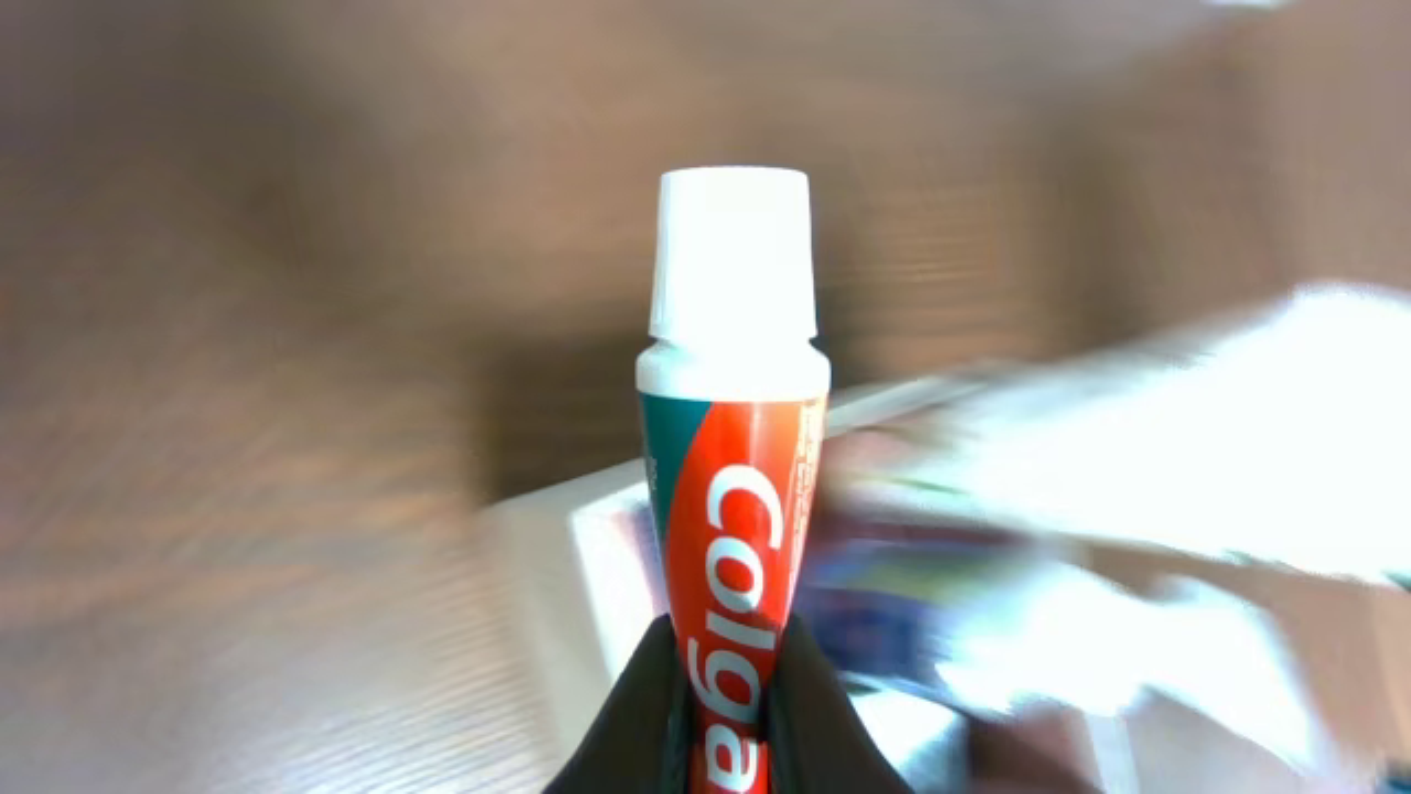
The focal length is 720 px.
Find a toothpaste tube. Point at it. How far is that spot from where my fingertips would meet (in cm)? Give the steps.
Where the fingertips would meet: pixel (703, 652), depth: about 9.5 cm
Toothpaste tube: pixel (733, 371), depth: about 6.8 cm
Ahead = object depth - fingertip depth = 6.8 - 9.5 = -2.7 cm
Right of the fingertips: about 0.3 cm
Down from the fingertips: about -3.6 cm
Distance = sqrt(ahead^2 + right^2 + down^2) = sqrt((-2.7)^2 + 0.3^2 + (-3.6)^2) = 4.5 cm
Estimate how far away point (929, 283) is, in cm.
40.7
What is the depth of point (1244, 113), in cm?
72.2
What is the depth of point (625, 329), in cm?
29.4
